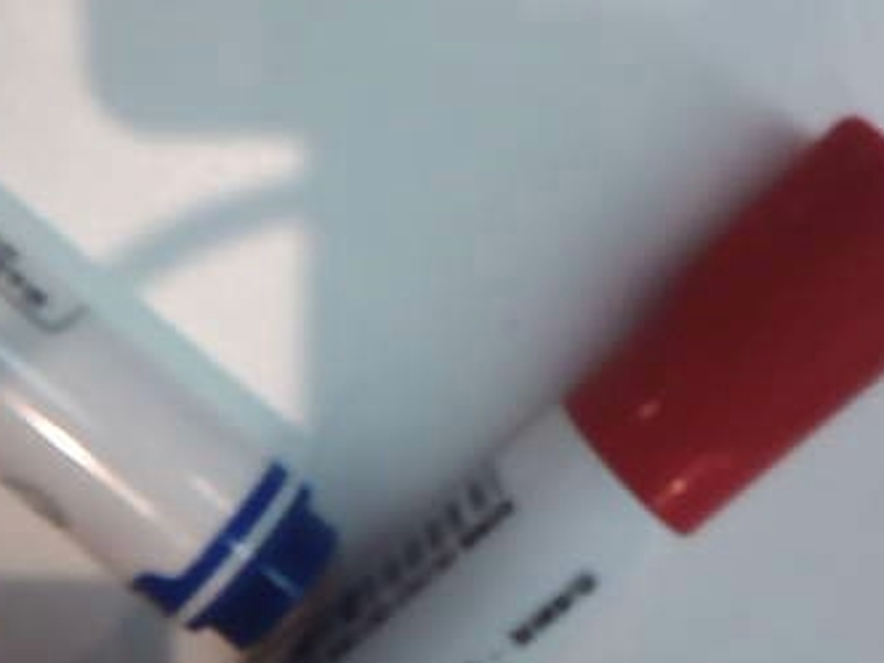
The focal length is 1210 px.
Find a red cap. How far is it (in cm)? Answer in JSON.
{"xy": [858, 254], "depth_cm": 8.9}
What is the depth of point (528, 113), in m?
0.10
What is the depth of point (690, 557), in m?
0.11
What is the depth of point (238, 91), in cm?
10.1
